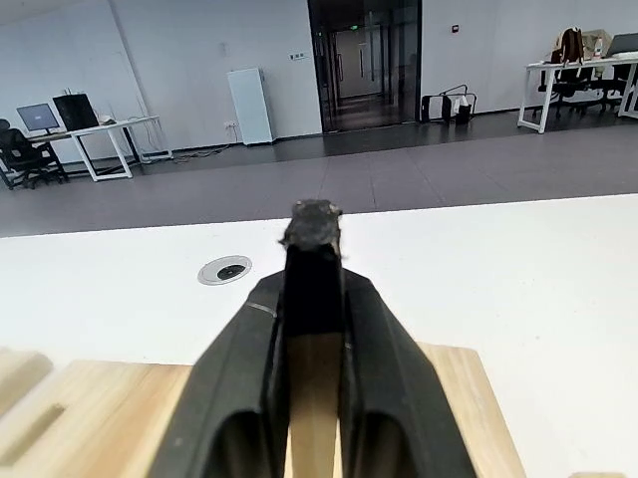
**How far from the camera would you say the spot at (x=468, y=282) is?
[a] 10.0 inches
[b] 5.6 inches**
[a]

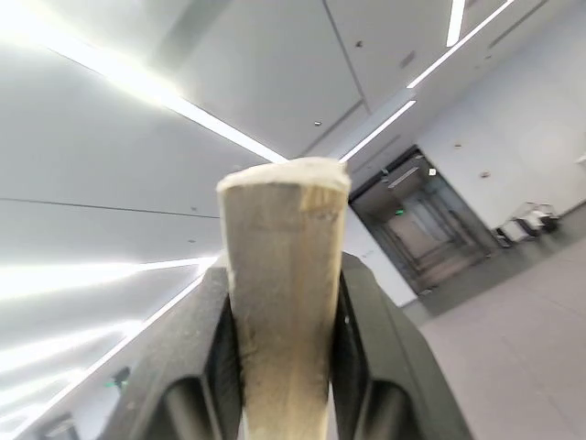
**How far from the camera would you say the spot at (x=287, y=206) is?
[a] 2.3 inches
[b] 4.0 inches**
[a]

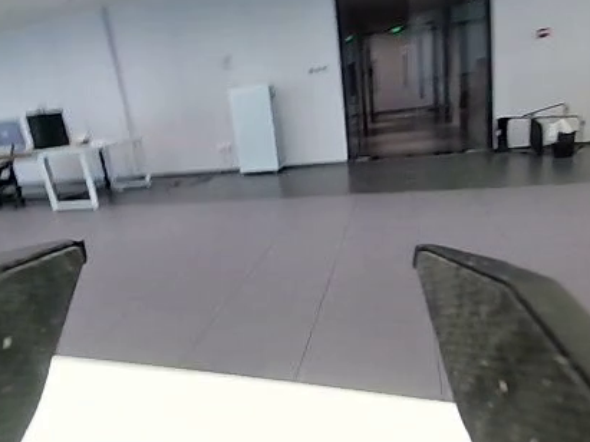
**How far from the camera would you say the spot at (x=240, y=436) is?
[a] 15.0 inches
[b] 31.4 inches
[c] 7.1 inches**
[a]

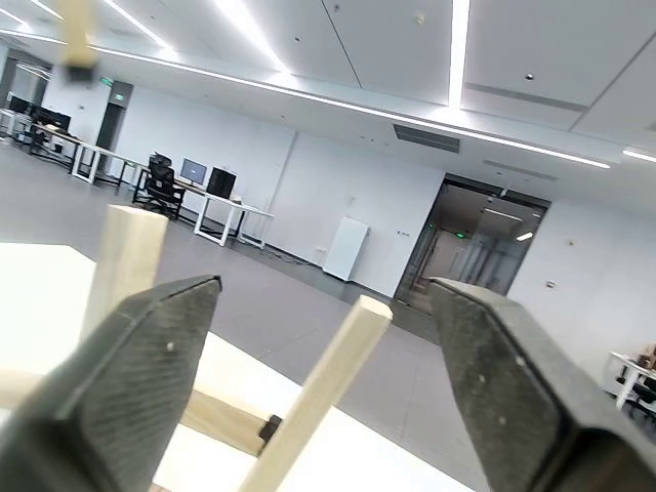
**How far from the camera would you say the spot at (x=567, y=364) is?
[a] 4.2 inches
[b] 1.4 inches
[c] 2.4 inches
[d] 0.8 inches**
[c]

